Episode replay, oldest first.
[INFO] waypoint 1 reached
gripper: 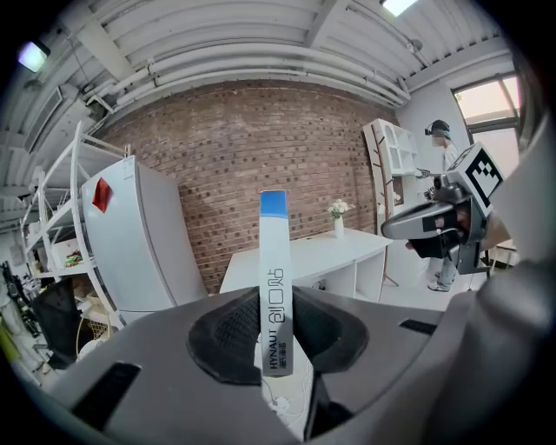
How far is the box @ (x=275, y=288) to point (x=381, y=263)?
47.8 inches
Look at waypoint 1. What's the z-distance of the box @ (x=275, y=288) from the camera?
3.7 inches
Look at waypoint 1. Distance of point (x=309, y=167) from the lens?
49.7 inches
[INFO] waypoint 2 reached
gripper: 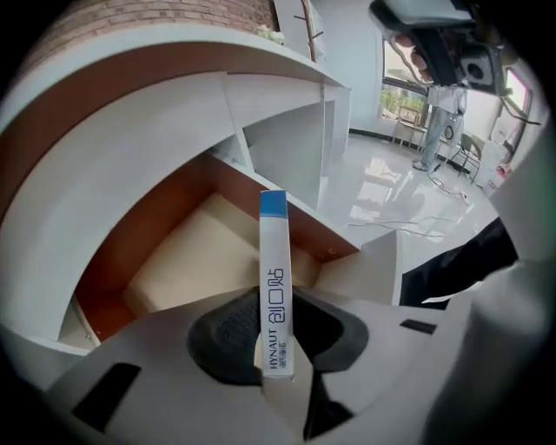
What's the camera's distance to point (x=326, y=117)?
25.8 inches
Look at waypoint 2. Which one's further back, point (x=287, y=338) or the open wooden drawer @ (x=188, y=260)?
the open wooden drawer @ (x=188, y=260)
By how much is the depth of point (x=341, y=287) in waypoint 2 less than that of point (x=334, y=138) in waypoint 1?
44.7 inches
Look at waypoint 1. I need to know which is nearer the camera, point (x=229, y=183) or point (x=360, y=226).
point (x=229, y=183)
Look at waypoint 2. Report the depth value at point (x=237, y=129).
5.7 inches
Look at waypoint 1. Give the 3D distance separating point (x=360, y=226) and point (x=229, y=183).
62.6 inches
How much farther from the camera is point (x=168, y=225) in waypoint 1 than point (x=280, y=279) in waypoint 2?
25.7 inches
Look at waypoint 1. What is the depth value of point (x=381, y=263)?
35.2 inches
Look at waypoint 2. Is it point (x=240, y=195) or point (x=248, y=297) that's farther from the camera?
point (x=240, y=195)
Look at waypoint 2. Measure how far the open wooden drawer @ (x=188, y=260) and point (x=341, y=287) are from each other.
9.6 inches
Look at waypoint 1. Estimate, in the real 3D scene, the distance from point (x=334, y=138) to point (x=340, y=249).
49.6 inches
